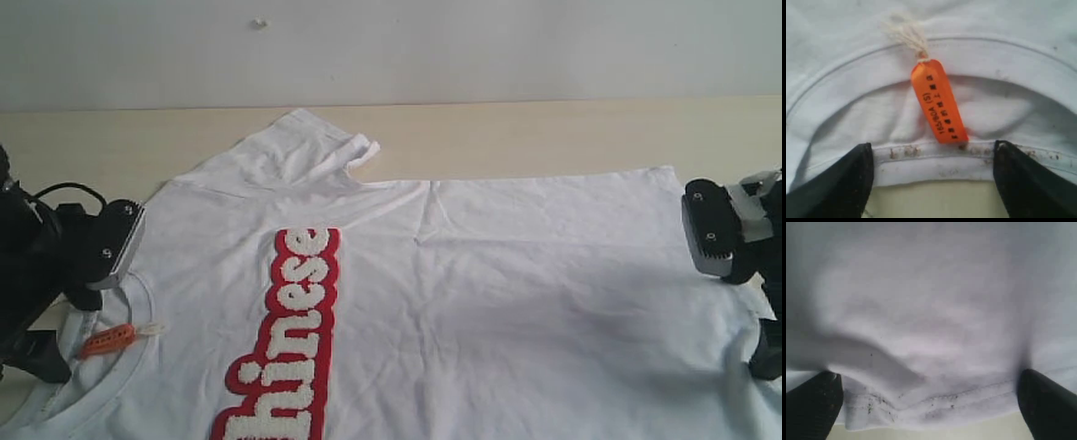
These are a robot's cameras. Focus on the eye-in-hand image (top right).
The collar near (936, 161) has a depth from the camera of 5 in.
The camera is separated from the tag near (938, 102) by 4 in.
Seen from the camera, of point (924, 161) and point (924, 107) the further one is point (924, 161).
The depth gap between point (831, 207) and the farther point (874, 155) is 2 in.
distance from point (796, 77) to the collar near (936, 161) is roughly 3 in
